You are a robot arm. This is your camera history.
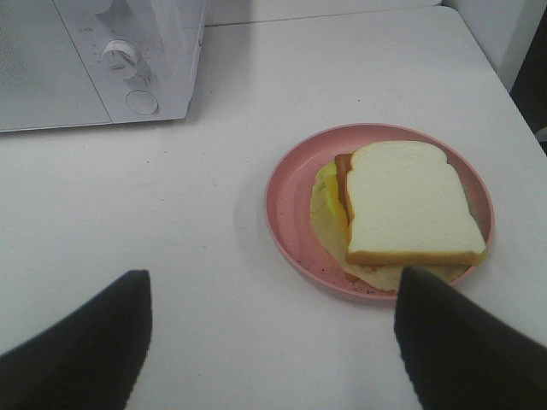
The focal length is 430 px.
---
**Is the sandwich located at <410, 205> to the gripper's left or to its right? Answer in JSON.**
{"value": "right"}

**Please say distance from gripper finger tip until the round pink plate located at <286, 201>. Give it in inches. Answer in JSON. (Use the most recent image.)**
{"value_in": 12.6}

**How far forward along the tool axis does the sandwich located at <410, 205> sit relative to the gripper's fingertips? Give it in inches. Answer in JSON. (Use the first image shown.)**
{"value_in": 9.4}

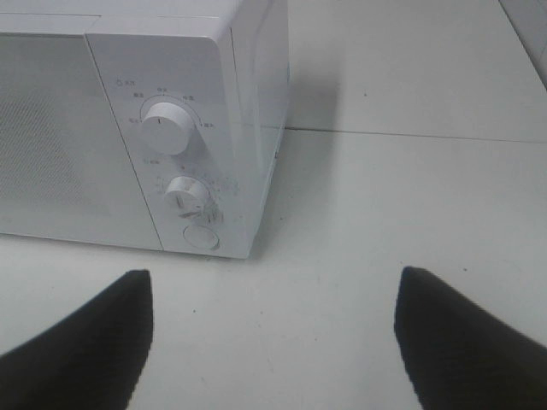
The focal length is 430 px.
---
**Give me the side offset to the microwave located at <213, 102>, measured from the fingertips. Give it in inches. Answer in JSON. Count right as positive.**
{"right_in": -1.5}

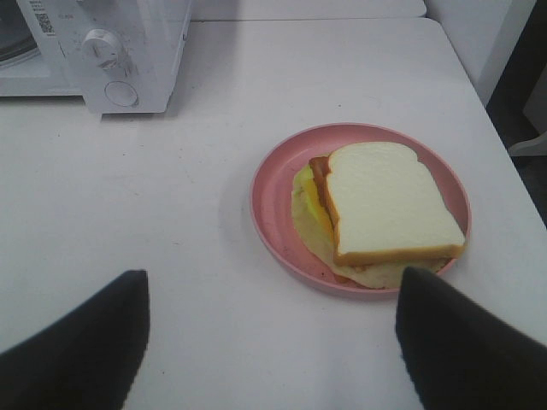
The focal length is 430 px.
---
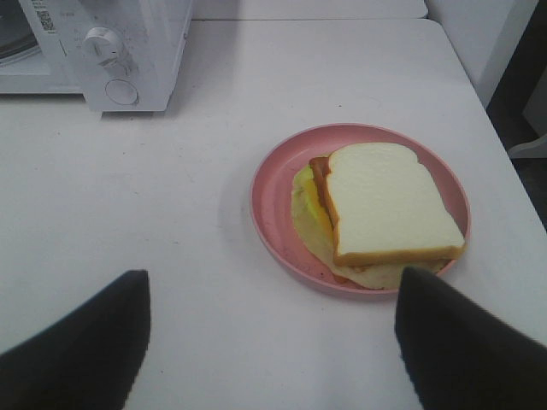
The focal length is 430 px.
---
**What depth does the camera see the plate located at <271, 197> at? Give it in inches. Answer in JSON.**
{"value_in": 17.4}

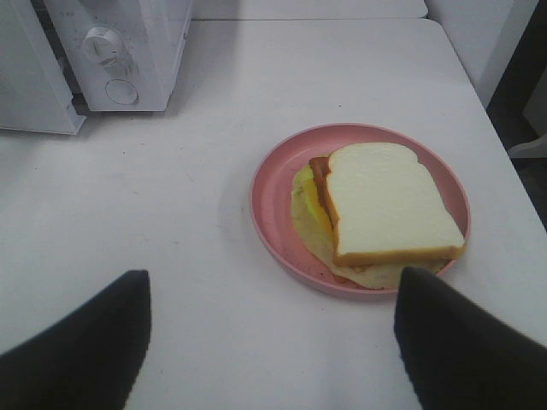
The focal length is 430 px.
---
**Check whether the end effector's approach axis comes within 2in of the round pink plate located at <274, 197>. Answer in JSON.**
{"value": false}

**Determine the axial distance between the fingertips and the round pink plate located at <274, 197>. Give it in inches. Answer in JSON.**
{"value_in": 12.2}

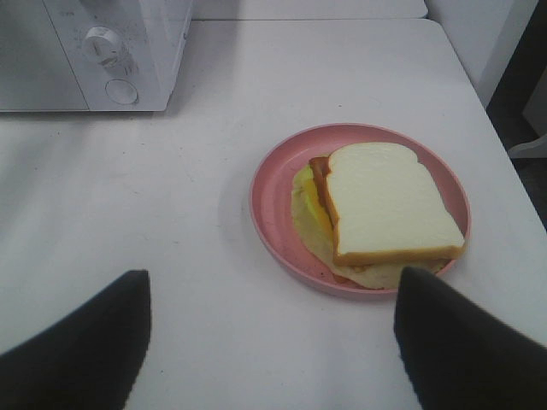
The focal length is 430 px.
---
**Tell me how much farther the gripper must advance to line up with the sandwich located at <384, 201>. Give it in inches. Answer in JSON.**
{"value_in": 9.9}

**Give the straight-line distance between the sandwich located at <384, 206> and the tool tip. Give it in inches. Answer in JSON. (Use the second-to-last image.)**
{"value_in": 10.9}

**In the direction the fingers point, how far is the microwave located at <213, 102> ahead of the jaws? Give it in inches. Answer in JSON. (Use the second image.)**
{"value_in": 8.3}

